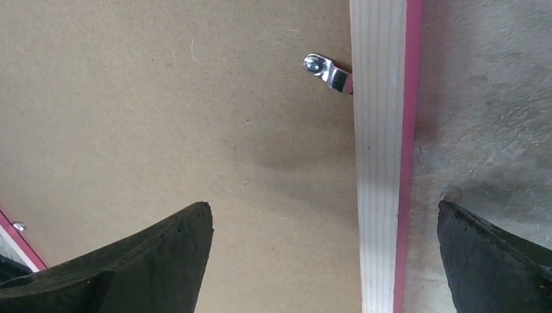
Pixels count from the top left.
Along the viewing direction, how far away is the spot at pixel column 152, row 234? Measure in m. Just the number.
0.111
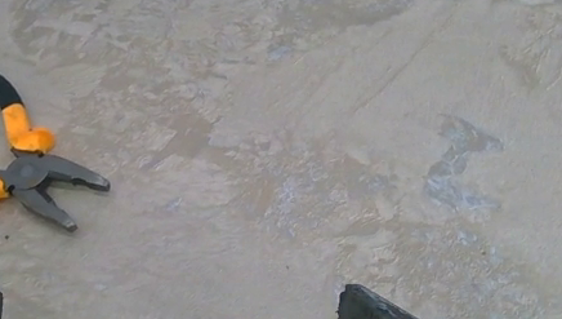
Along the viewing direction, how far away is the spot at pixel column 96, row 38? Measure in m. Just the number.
0.330
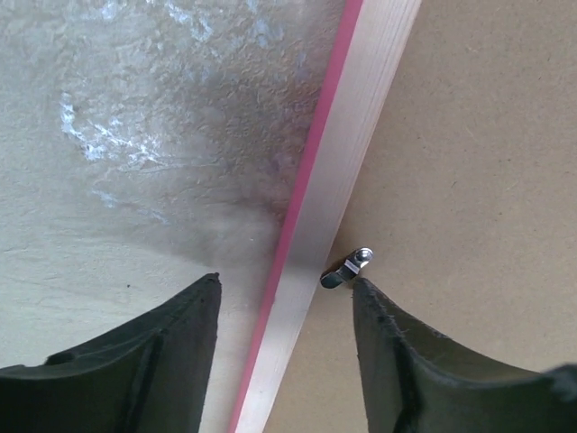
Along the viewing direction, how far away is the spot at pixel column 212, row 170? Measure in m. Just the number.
0.133
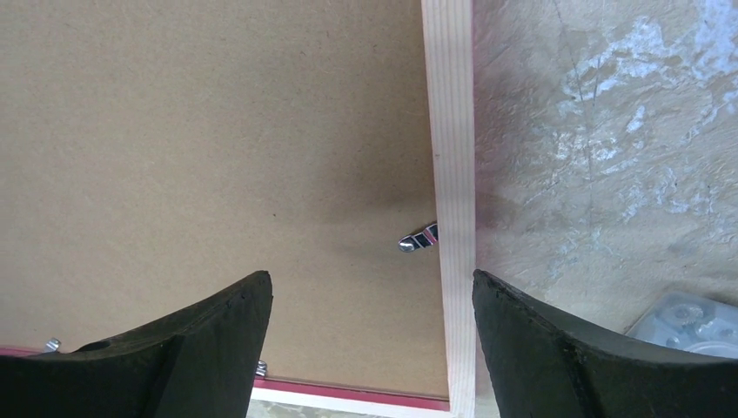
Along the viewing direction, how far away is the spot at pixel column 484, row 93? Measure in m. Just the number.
0.133
